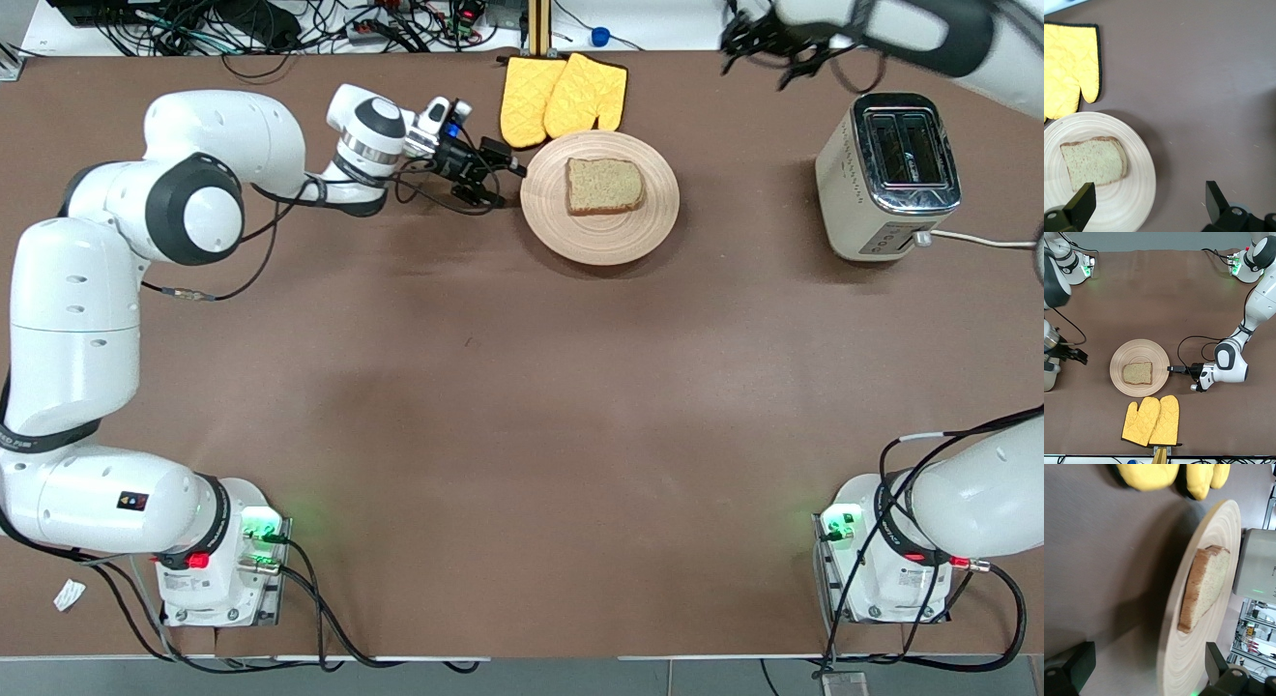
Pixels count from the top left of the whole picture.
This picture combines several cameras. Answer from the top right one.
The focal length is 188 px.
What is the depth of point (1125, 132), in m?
0.397
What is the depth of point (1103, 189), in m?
0.447
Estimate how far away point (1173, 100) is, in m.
0.414
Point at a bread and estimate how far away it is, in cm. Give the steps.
Position in the image: (1092, 162)
Opposite edges: (1067, 168), (1125, 154)
Apparent size = sqrt((1125 - 1067)**2 + (168 - 154)**2) = 60 px
Real size ~ 13.9 cm
Distance from the camera = focal length * real size / apparent size = 188 * 13.9 / 60 = 43.6 cm
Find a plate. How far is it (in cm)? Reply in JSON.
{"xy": [1136, 193], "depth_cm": 41.7}
